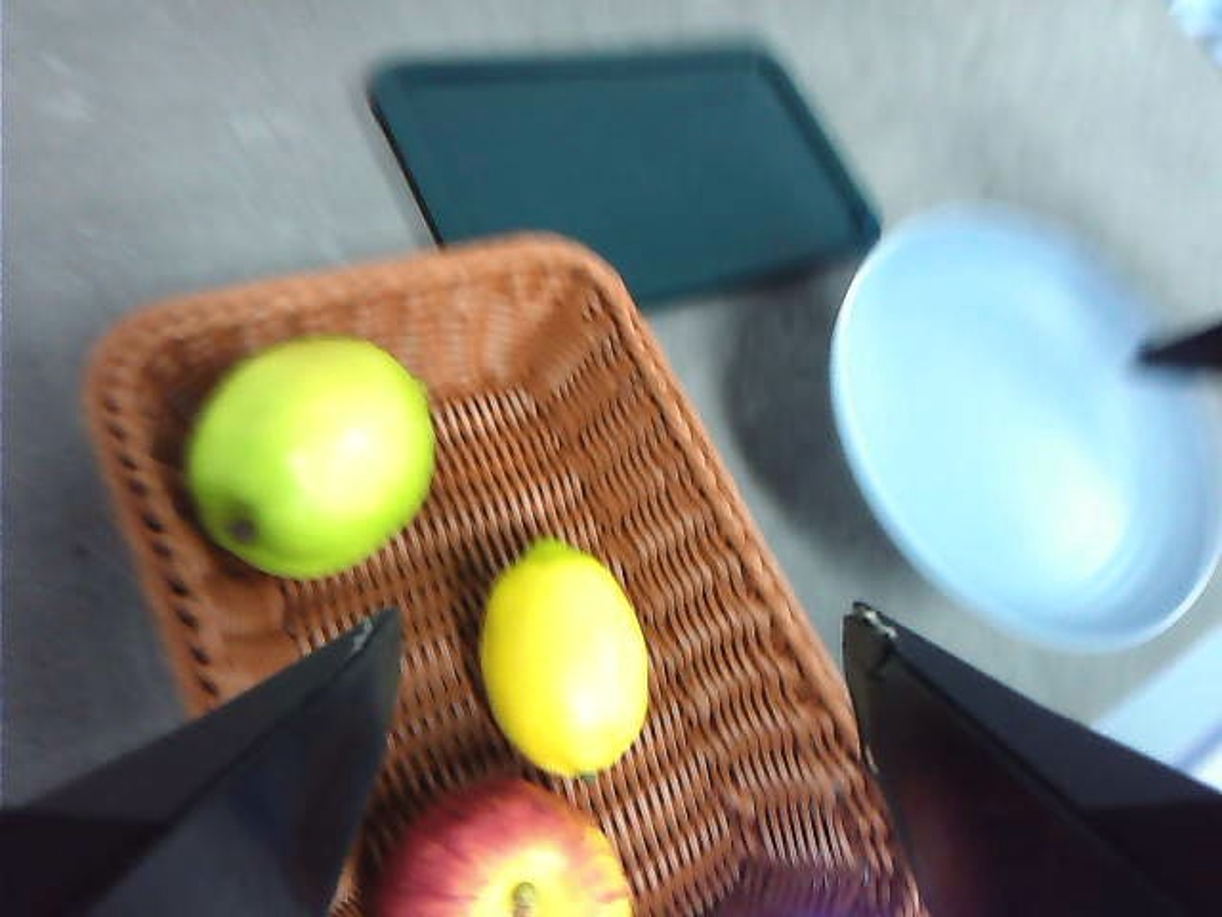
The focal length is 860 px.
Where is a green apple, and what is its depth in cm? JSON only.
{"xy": [312, 440], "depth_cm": 26.4}
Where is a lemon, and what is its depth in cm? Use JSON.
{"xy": [562, 640], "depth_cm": 28.1}
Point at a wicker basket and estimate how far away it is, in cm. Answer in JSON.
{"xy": [569, 438], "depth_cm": 37.5}
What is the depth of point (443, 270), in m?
0.330
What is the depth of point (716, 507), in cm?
33.3
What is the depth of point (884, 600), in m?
0.417
